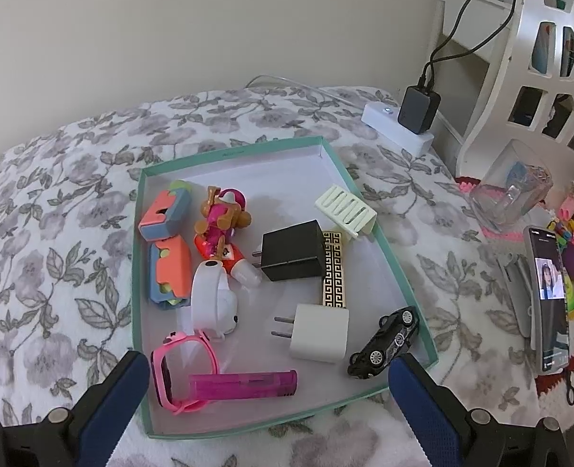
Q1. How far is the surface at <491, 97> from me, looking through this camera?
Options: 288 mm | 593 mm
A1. 288 mm

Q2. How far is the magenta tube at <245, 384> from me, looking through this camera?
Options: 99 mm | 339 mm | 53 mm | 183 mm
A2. 183 mm

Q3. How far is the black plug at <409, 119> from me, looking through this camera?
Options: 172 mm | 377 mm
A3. 377 mm

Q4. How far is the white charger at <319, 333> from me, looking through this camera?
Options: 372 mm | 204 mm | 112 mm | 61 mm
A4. 204 mm

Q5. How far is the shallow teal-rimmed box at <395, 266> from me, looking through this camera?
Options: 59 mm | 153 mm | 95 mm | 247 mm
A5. 247 mm

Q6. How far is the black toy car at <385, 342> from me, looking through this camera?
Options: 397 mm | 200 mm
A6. 200 mm

